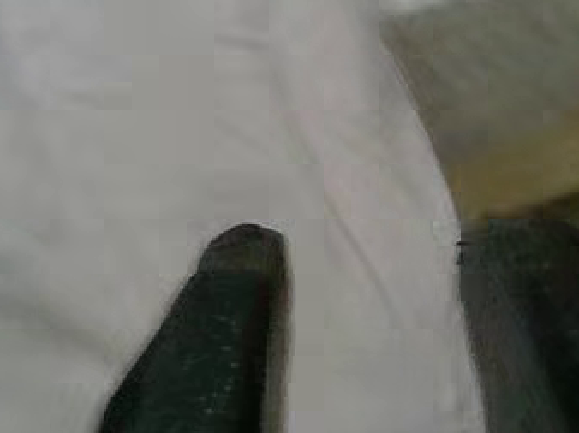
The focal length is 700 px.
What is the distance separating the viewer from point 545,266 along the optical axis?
7.6 cm

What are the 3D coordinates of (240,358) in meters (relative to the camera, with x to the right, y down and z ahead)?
(-0.005, 0.013, 0.067)

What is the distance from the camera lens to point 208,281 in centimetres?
7.8

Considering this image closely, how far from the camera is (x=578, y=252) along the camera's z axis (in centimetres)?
7.7

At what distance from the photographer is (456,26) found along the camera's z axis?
0.425m

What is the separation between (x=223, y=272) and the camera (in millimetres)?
79

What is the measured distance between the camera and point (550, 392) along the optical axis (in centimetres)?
6.3

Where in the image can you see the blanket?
(33, 89)

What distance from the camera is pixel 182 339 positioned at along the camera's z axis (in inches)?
2.73

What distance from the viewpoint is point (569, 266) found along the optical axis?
0.245 ft
